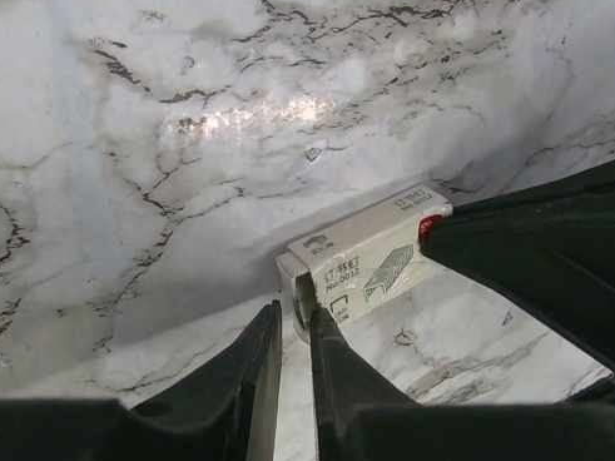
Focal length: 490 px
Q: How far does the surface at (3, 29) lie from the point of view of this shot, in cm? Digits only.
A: 9.8
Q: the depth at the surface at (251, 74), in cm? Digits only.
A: 12.6
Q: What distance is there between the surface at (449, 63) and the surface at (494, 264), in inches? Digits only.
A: 2.6
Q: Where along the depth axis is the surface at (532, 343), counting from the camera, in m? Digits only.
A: 0.271
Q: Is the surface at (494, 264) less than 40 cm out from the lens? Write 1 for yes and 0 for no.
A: 1
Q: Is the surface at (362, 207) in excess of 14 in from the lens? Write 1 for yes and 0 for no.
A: 0
